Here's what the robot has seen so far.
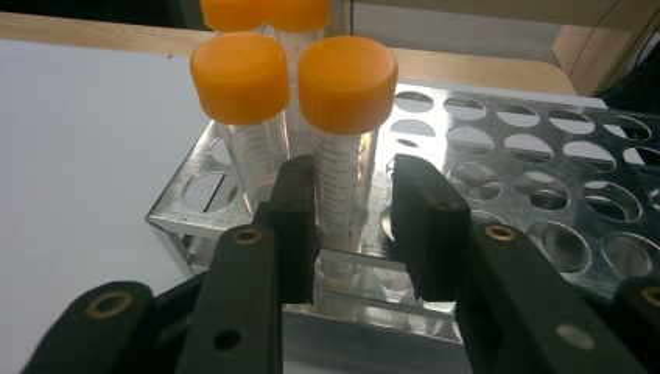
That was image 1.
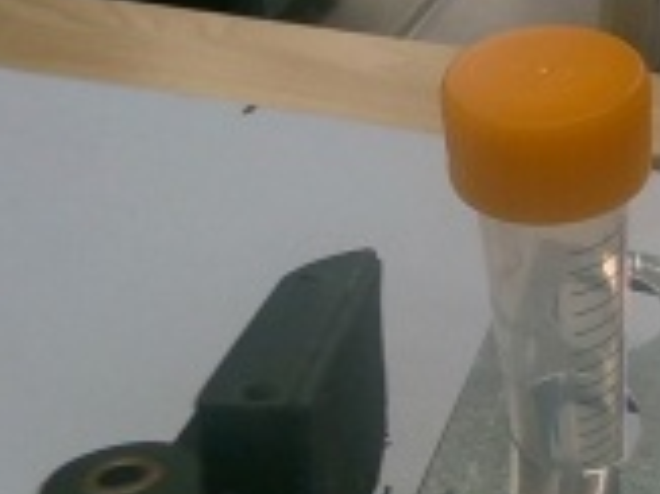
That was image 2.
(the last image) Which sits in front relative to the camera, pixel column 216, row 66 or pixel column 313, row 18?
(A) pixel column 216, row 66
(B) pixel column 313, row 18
(A) pixel column 216, row 66
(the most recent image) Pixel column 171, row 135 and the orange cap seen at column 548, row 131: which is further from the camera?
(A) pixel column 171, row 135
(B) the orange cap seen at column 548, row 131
(A) pixel column 171, row 135
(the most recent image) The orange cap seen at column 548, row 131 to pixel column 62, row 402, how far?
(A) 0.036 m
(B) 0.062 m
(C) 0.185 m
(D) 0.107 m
(C) 0.185 m
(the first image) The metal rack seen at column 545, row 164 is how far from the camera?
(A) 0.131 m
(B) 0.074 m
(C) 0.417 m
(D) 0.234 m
(A) 0.131 m
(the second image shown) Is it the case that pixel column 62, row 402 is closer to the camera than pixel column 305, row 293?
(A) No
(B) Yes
(A) No
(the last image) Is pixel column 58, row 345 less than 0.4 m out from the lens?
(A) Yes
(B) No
(A) Yes
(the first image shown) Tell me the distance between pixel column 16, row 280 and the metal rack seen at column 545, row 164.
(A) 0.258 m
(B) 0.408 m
(A) 0.258 m
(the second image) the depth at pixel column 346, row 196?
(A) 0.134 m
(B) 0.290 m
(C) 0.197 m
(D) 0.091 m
(B) 0.290 m
